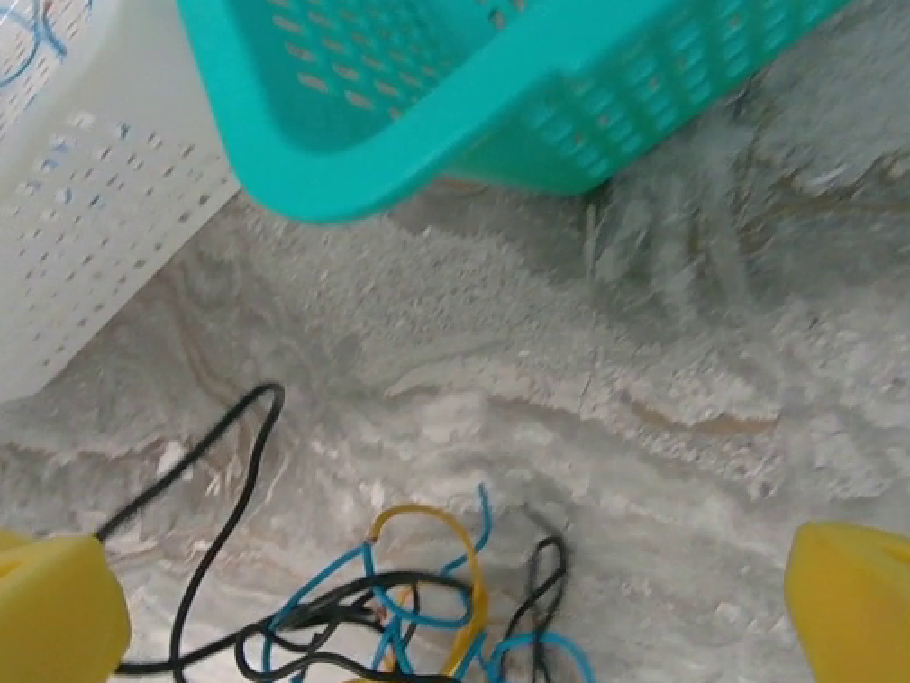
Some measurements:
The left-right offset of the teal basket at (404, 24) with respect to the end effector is 12 mm left.
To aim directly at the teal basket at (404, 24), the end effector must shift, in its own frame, up.
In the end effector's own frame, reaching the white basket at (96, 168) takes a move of 112 mm left, 12 mm up and 155 mm forward.
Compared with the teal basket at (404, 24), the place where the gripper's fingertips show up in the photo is lower.
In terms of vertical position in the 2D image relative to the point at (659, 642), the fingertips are further up.
